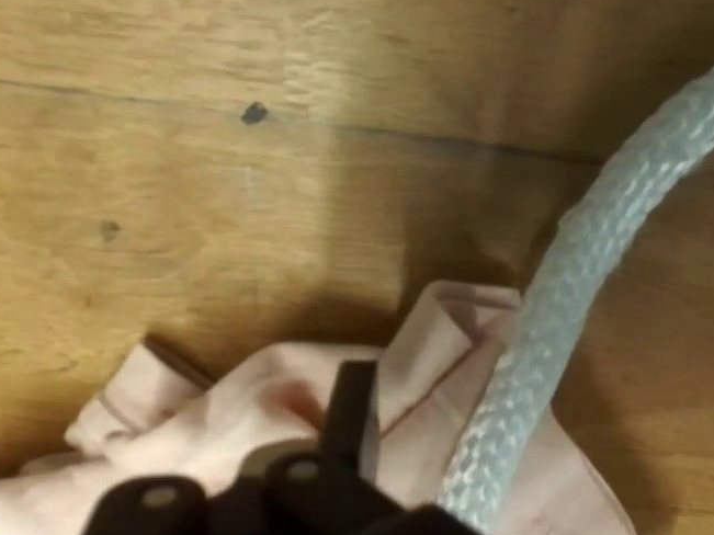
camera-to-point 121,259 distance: 21 cm
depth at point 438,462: 17 cm
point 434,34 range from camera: 17 cm
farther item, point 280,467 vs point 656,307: Point 656,307
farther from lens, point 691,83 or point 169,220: Point 169,220
